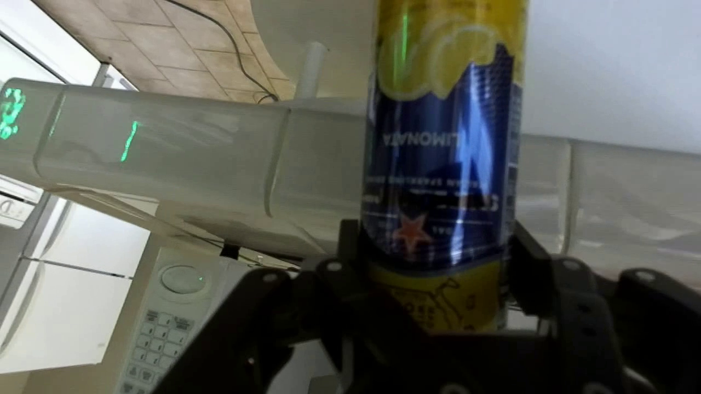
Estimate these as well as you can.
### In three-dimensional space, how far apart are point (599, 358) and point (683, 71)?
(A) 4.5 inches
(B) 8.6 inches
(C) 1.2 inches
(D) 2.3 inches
B

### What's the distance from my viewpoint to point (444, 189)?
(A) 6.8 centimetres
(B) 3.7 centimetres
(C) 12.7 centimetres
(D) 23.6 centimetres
C

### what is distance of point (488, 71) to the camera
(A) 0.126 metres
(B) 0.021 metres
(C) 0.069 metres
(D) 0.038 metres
A

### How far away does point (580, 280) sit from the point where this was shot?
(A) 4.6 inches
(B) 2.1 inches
A

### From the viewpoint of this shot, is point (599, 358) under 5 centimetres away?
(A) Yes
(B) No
B

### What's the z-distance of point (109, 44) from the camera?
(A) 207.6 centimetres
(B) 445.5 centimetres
A

